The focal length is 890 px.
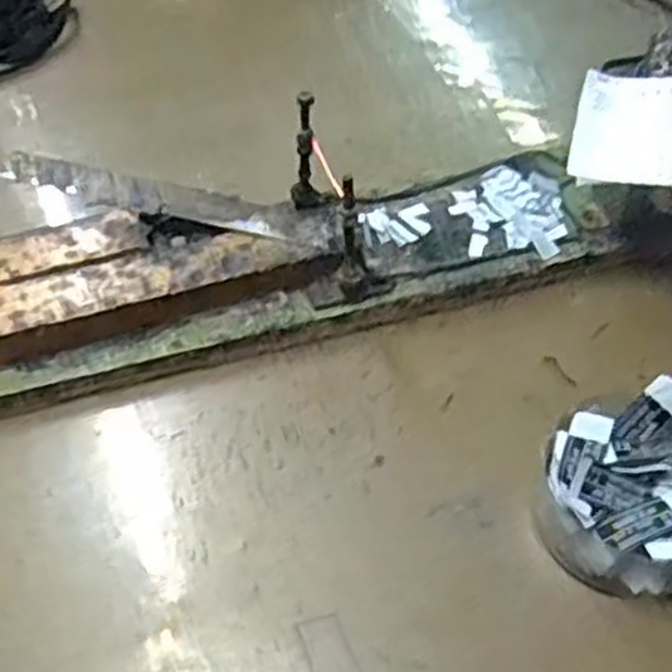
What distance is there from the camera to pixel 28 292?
1.634ft

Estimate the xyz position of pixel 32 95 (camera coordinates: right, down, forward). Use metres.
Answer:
(-0.237, -0.188, 0.717)

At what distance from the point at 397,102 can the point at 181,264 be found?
0.831ft

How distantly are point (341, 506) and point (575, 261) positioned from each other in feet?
0.73

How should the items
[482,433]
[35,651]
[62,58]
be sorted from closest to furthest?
[35,651]
[482,433]
[62,58]

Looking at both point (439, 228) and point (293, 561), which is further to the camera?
point (439, 228)

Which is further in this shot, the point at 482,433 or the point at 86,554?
the point at 482,433

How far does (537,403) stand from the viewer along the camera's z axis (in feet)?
1.65

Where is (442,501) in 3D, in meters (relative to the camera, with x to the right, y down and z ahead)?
(0.056, 0.087, 0.457)

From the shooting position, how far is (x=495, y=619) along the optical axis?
414 millimetres

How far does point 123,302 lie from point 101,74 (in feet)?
1.04

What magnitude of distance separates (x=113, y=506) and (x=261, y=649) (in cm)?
11.2

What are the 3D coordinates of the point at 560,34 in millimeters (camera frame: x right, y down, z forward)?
(192, -257, 762)

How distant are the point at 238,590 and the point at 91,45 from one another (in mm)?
527

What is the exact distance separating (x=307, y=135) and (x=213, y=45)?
0.908ft

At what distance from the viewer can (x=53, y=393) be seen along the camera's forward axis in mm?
494

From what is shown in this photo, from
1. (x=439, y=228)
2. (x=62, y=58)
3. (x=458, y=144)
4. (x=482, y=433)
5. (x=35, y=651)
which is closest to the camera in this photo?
(x=35, y=651)

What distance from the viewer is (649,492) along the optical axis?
421 mm

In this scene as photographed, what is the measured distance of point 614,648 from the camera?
15.72 inches

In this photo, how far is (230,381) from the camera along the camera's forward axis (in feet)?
1.66

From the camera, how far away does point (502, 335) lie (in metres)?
0.53

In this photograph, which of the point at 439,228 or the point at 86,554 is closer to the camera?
the point at 86,554

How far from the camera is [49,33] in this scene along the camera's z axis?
2.499 ft
